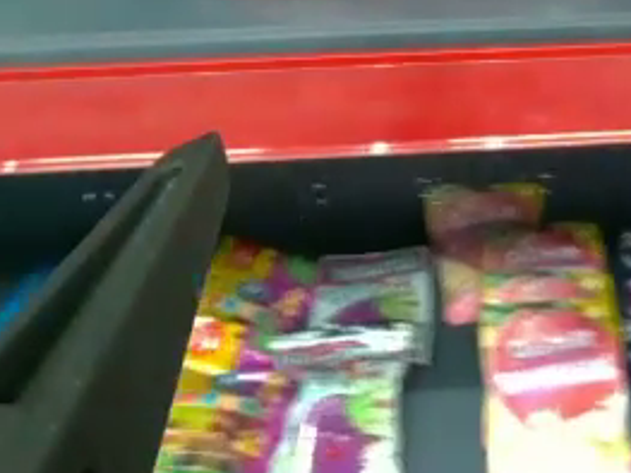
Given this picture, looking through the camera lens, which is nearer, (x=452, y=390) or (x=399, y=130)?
(x=399, y=130)

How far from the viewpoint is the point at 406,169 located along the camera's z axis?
0.754 metres

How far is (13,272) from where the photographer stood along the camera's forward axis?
824 mm

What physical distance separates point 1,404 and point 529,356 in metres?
0.591

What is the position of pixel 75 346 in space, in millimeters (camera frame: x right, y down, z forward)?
(-25, 12, 92)

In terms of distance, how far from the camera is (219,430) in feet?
2.170

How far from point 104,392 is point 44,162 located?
10.23 inches

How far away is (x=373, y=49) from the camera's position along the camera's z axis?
0.993 ft

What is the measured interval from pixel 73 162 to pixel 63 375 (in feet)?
0.840

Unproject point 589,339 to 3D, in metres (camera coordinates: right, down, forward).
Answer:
(0.228, 0.088, 0.629)

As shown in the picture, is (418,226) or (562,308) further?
(418,226)

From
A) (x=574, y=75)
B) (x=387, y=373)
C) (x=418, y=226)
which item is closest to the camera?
(x=574, y=75)

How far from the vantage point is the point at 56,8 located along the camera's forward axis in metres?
0.347

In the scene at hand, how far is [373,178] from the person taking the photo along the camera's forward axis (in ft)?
2.504

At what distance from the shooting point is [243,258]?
779 mm

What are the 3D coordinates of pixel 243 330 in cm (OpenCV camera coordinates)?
(-5.8, 8.2, 72.2)

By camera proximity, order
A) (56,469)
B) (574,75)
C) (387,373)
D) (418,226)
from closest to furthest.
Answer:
(56,469)
(574,75)
(387,373)
(418,226)

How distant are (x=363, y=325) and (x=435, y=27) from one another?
42.5cm

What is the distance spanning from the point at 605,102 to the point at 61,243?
649 mm

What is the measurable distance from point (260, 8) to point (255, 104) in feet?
0.145

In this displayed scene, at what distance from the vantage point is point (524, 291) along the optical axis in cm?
67.9

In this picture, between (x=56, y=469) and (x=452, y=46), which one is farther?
(x=452, y=46)

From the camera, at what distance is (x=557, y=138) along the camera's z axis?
30.2 cm
